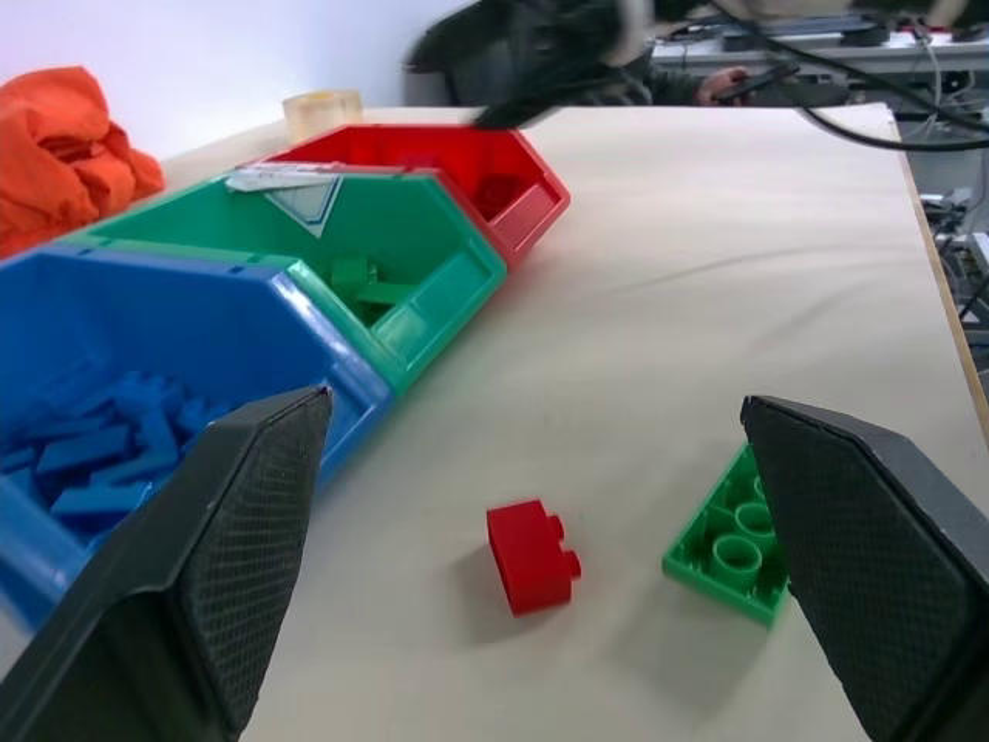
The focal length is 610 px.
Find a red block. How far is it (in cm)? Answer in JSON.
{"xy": [536, 571], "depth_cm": 18.2}
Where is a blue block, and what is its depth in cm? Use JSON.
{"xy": [95, 449], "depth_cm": 23.8}
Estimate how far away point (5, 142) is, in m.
0.442
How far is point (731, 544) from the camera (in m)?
0.175
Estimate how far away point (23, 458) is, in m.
0.243
